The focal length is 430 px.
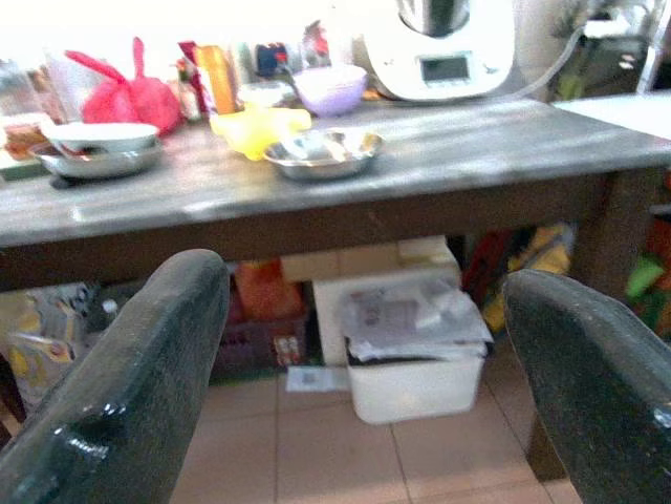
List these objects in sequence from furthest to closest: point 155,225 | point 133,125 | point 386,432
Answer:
point 386,432
point 133,125
point 155,225

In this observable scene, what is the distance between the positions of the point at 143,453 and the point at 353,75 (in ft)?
2.878

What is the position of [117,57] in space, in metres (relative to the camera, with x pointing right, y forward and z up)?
(-0.529, 1.013, 0.456)

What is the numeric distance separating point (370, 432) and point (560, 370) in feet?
3.422

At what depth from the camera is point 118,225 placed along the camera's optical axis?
47.5cm

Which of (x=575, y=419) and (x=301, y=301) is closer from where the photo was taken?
(x=575, y=419)

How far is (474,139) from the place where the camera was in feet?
2.026

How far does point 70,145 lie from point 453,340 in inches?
30.24

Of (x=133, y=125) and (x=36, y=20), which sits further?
(x=36, y=20)

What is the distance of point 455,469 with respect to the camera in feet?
3.061

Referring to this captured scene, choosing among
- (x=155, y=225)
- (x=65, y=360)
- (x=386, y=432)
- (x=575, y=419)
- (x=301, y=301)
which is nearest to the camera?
(x=575, y=419)

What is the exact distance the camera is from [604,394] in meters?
0.067

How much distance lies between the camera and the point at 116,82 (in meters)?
0.806

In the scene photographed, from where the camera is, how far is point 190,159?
0.670 meters

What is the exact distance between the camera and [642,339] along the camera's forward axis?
2.63 inches

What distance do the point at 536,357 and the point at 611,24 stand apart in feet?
3.391

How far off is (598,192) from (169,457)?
0.620m

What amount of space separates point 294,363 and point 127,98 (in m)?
0.792

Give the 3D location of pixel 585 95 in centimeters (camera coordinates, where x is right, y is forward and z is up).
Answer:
(57.2, 99.7, 35.9)

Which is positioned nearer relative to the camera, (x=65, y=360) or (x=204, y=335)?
(x=204, y=335)

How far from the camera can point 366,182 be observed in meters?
0.496

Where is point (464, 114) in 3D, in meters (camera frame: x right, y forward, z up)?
(0.223, 0.766, 0.240)

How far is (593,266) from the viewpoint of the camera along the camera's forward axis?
2.018 ft
